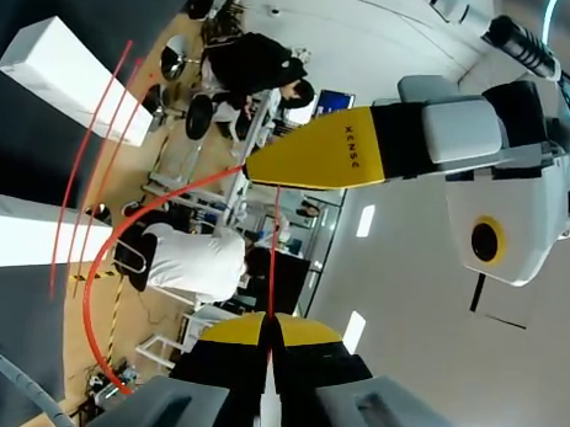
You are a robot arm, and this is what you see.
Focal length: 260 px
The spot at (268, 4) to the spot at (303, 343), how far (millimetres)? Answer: ~2981 mm
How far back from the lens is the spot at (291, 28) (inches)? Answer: The camera is 95.1 in from the spot at (291, 28).
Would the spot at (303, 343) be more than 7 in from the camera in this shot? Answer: no
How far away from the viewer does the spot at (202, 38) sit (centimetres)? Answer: Roughly 182.1 cm from the viewpoint.
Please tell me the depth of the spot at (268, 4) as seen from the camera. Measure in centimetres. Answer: 206.1 cm from the camera.
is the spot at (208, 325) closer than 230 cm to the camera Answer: no
